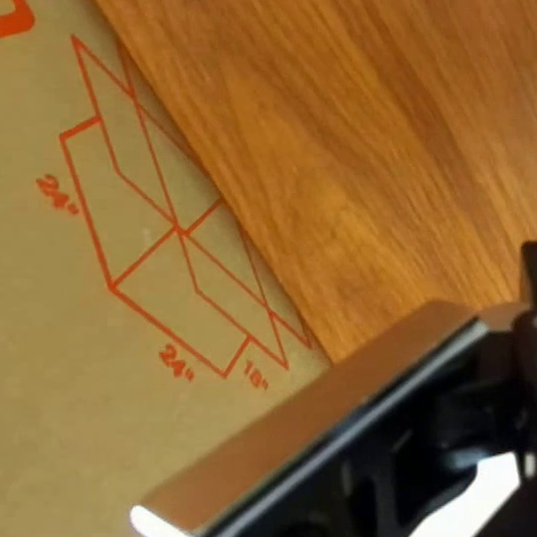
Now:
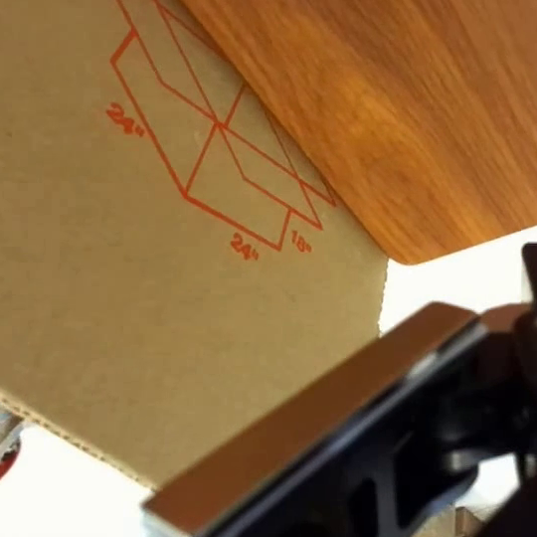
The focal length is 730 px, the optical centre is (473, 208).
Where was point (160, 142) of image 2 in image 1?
[96, 227]
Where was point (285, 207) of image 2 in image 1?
[244, 333]
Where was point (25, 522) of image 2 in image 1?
out of view
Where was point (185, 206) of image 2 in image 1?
[109, 299]
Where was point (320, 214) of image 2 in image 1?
[289, 352]
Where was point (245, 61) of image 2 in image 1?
[222, 168]
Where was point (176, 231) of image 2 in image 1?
[88, 323]
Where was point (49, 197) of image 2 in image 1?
out of view
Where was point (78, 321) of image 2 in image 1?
out of view
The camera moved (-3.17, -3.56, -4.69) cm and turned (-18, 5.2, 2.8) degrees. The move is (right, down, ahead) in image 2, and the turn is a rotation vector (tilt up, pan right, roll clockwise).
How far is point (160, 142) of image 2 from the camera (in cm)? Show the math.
In image 1: (96, 227)
Lens distortion: small
Corrected for the turn = (96, 227) rotated by (18, -5.2, -2.8) degrees = (-14, 9)
Shift in x = -14 − 160 = -174 px
Pixels from centre = -14 − 473 = -487 px
Depth = (focal length × move right − pixels from centre × move ahead) / shift = (730 × (-3.17) − (-487) × (-4.69)) / (-174) = (-2314.1 − 2284.03) / (-174) = -4598.13 / (-174) = 26.4 cm
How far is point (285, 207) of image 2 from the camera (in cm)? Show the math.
In image 1: (244, 333)
Lens distortion: small
Corrected for the turn = (244, 333) rotated by (18, -5.2, -2.8) degrees = (171, 115)
Shift in x = 171 − 285 = -114 px
Pixels from centre = 171 − 473 = -302 px
Depth = (focal length × move right − pixels from centre × move ahead) / shift = (730 × (-3.17) − (-302) × (-4.69)) / (-114) = (-2314.1 − 1416.38) / (-114) = -3730.48 / (-114) = 32.7 cm
